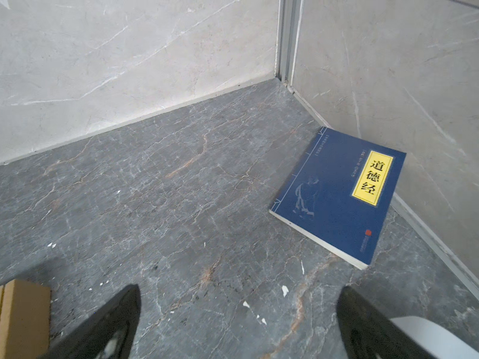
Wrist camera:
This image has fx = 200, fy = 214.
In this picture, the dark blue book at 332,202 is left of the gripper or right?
right
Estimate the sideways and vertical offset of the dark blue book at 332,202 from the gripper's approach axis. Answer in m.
right: 0.131, down: 0.063
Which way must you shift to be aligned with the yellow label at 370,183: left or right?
right
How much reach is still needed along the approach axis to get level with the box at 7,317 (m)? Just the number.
0.062
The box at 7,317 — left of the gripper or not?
Yes
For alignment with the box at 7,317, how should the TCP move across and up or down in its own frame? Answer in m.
left: 0.229, down: 0.118
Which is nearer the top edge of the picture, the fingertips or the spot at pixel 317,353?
The fingertips
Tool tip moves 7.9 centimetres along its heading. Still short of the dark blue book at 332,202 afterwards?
Yes
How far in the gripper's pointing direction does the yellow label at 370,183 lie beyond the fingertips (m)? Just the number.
0.187
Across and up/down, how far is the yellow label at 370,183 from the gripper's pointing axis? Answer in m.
right: 0.188, down: 0.045
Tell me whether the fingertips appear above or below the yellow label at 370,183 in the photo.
Below
